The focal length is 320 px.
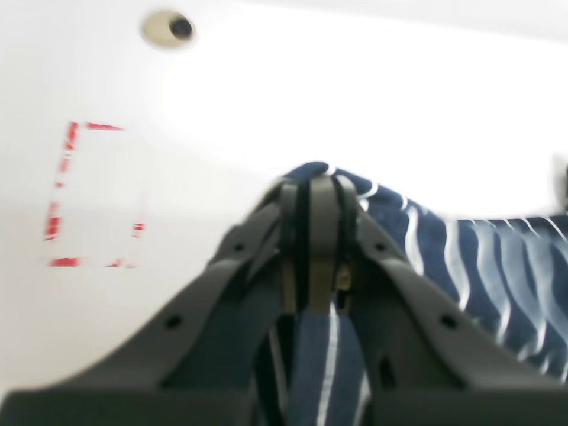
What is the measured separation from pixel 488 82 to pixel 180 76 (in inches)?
17.13

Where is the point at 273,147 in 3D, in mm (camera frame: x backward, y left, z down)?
(-382, 11, -77)

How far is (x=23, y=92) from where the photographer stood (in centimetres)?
39.2

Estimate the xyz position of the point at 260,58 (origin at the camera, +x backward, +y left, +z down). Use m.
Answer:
(-0.439, 0.030, -0.207)

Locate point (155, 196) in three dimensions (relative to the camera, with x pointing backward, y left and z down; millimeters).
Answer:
(-350, 132, -17)

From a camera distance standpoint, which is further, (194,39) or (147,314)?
(194,39)

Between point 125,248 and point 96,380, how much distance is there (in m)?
0.300

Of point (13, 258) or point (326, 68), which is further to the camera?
point (326, 68)

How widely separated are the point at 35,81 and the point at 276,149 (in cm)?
28.9

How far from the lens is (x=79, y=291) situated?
1.010 ft

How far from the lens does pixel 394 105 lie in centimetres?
42.2

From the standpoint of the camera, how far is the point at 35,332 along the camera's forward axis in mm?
293

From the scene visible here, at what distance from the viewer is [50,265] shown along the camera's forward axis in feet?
1.036

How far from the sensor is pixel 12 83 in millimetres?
396

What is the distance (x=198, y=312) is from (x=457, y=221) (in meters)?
0.363

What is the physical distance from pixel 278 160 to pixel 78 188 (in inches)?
8.20

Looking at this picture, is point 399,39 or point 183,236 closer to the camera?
point 183,236

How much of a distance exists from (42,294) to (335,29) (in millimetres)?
483

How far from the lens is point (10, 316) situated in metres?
0.296

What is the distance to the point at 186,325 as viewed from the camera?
63 mm

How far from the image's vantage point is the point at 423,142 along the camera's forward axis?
399 millimetres
